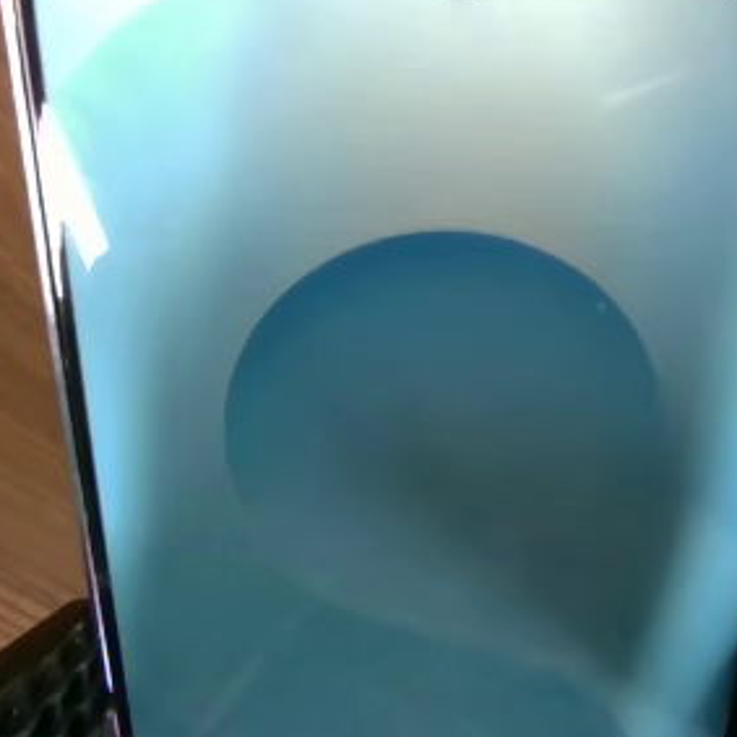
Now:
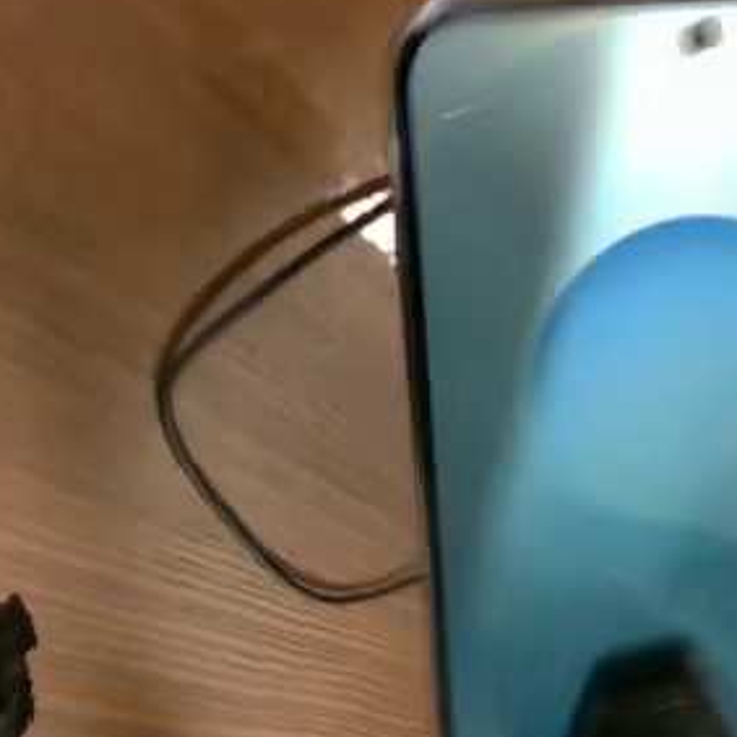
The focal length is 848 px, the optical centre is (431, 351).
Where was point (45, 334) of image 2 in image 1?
hidden
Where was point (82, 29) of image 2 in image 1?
hidden
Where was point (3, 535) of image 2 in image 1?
hidden
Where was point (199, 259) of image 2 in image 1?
hidden
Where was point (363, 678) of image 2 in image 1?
out of view
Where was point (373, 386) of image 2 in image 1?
hidden
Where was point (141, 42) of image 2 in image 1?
hidden
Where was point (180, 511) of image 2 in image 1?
hidden
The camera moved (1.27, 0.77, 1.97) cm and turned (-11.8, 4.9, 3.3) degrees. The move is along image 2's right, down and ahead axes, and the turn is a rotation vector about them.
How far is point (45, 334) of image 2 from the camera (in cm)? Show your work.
In image 1: hidden, so can't triangulate
Estimated depth ~ 21.7 cm
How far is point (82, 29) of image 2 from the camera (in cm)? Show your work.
In image 1: hidden, so can't triangulate
Estimated depth ~ 17.3 cm
